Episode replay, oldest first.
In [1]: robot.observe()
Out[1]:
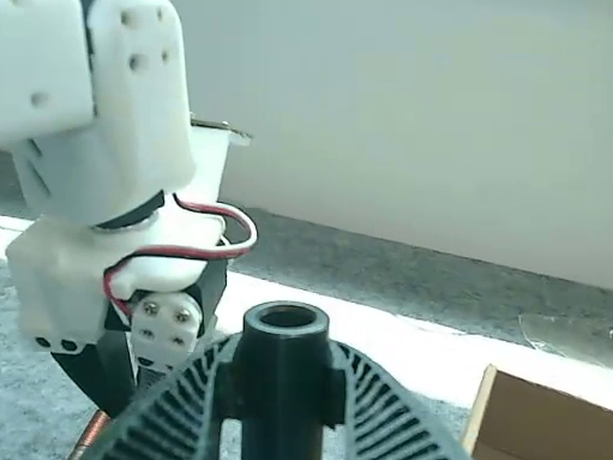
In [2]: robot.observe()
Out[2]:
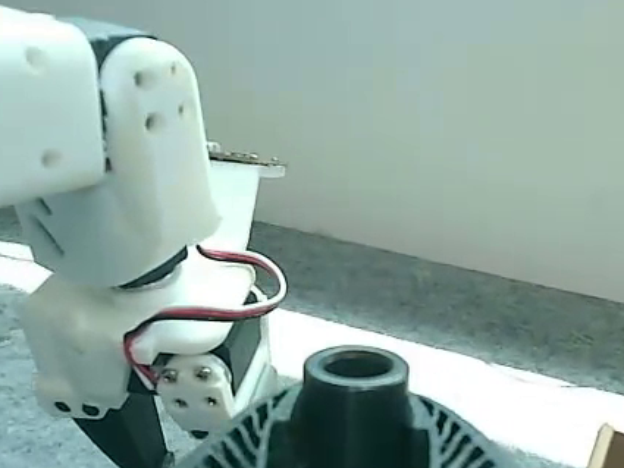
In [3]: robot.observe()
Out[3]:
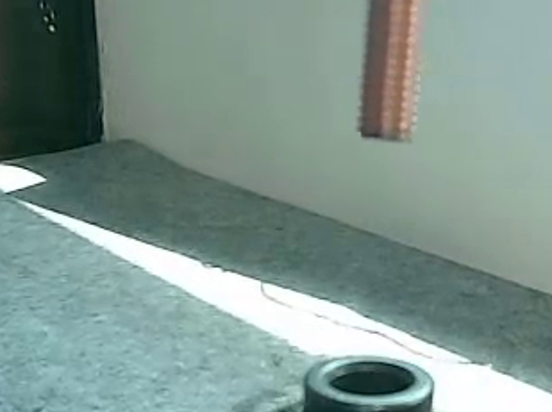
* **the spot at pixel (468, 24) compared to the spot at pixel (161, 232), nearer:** the spot at pixel (468, 24)
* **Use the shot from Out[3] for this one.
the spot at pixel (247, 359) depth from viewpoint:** 43.4 cm
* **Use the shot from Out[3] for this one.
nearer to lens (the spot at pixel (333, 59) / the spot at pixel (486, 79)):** the spot at pixel (486, 79)
